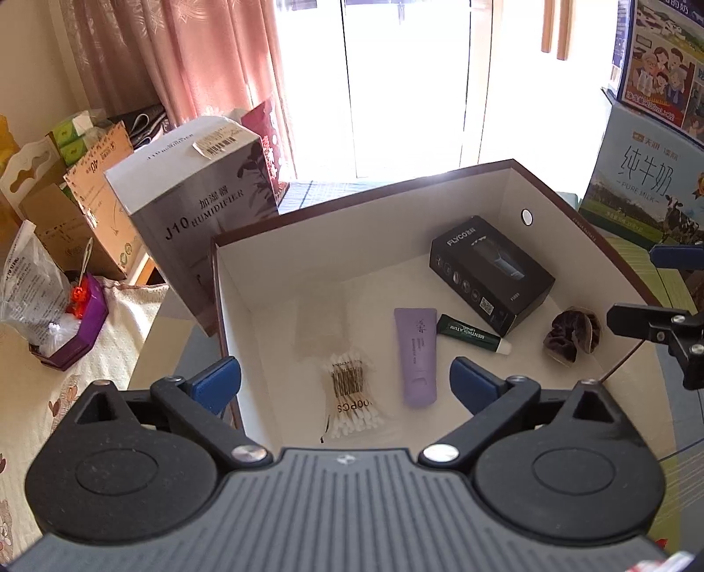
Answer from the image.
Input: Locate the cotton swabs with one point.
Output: (351, 393)
